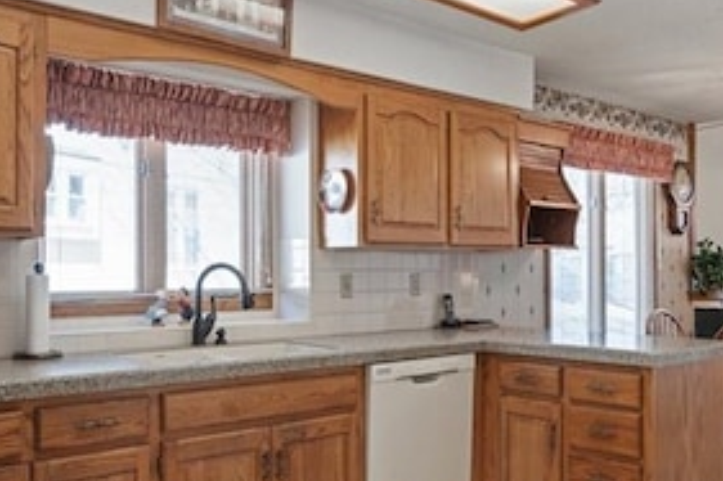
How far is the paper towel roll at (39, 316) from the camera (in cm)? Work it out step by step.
Edge pixels: (37, 263), (37, 357)
Physical size ≈ 31.6 cm
Size in the image = 357 - 263 = 94 px
Focal length ≈ 780 px
Distance from the camera = focal length × physical size / size in the image = 780 × 31.6 / 94 = 262.2 cm
